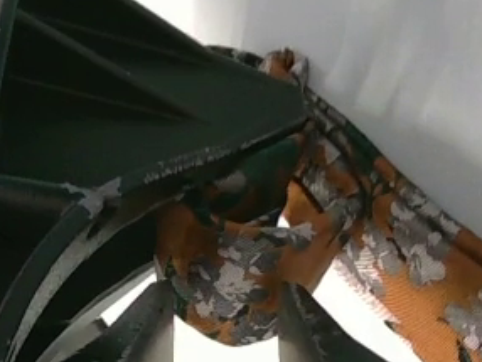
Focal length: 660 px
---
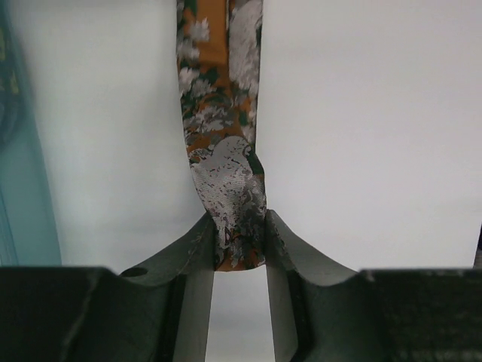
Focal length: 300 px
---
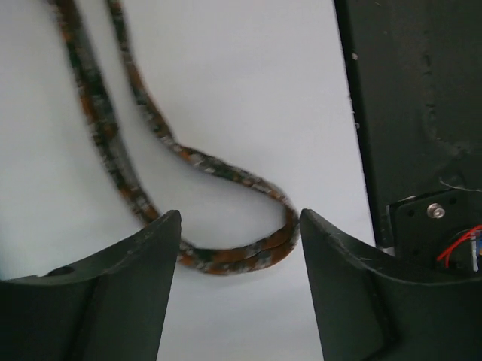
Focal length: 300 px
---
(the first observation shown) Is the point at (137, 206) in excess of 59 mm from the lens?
yes
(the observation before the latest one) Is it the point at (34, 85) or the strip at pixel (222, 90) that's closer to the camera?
strip at pixel (222, 90)
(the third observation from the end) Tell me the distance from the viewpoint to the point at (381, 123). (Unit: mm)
168
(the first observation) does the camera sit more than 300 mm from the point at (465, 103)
no
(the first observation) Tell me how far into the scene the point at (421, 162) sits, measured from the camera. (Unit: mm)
162
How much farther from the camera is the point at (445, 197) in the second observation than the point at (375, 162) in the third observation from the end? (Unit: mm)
43
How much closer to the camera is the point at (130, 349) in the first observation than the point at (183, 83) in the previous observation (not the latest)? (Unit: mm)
87
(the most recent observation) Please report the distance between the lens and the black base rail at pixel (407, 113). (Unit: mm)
255
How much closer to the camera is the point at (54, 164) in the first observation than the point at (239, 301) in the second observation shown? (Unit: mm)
110
